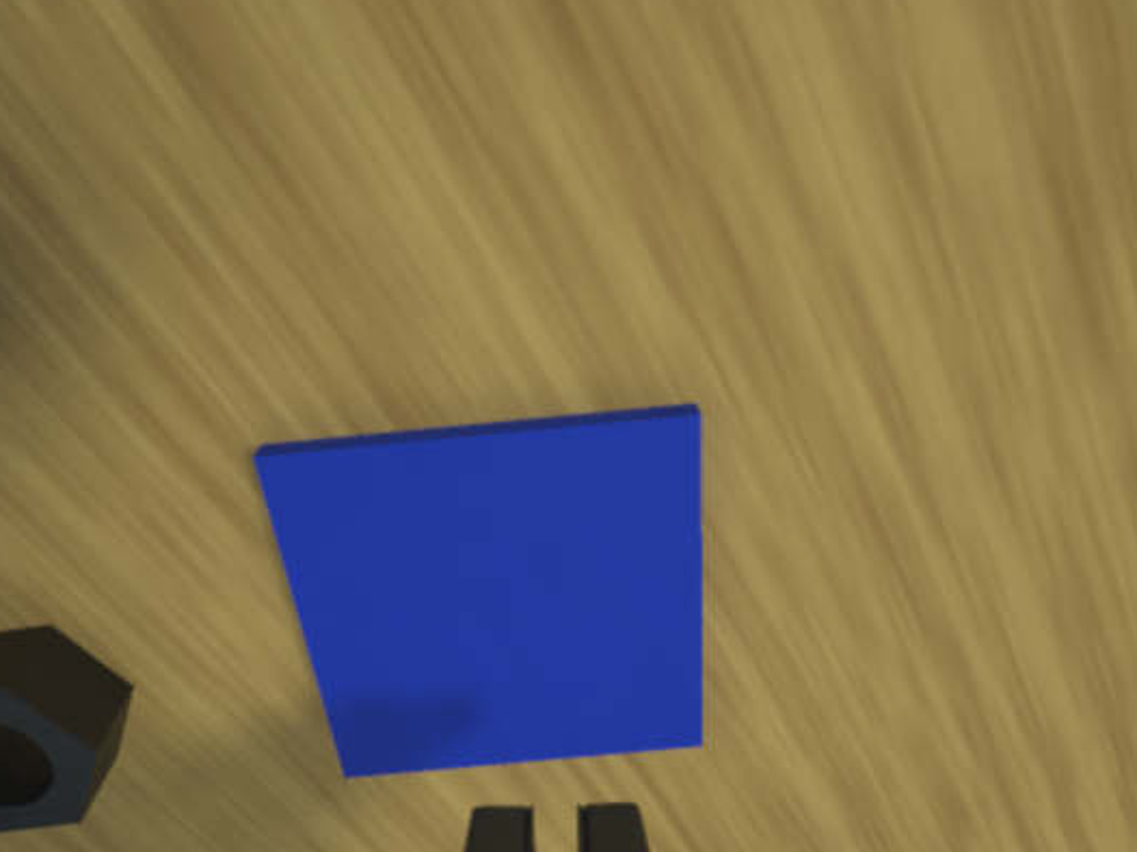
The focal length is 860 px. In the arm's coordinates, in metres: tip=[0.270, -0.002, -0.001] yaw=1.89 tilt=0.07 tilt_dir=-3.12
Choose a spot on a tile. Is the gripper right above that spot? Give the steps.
Tile: at (498, 587)
Where the gripper would land: (546, 652)
Error right in the image ≈ -0.010 m
Error up in the image ≈ 0.017 m
Image right, in the arm's axes = (cos(yaw), sin(yaw)) = (cos(1.89), sin(1.89)) = (-0.314, 0.949)
Image up, in the arm's axes = (-sin(yaw), cos(yaw)) = (-0.949, -0.314)
Move = error right * image right + error up * image up = -0.010 * (-0.314, 0.949) + 0.017 * (-0.949, -0.314) = (-0.013, -0.015) m
Target = tip + move = (0.270, -0.002) + (-0.013, -0.015) = (0.257, -0.017) m
Length of the move = sqrt((-0.013)^2 + (-0.015)^2) = 0.01985 m
Lined up (within 0.02 m)? 0.01985 < 0.02, so yes
